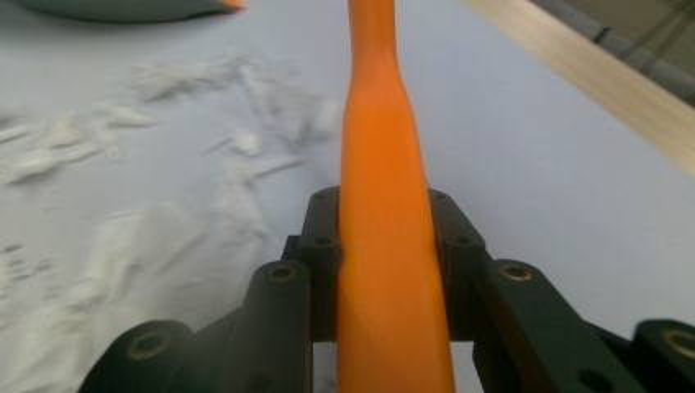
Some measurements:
Give me the range from the camera to the point at column 199, row 144. Answer in cm. Leave out the unit.
17.4
Give me the range from the camera to the point at column 171, row 67. Answer in cm. Leave out the unit.
20.2
Give me the range from the camera to the point at column 417, row 249. Answer in cm. Leave out the unit.
7.8
Give me the range from the camera to the point at column 579, row 133. Answer in cm. Leave out the unit.
20.6
Give me the range from the camera to the point at column 149, row 166. Answer in cm. Leave out the unit.
16.5
Give me the range from the camera to the point at column 507, row 287. Answer in cm. Leave out the unit.
6.4
From the viewpoint of this shot, is the point at column 499, row 305 under 4 cm away? (Y/N)
N
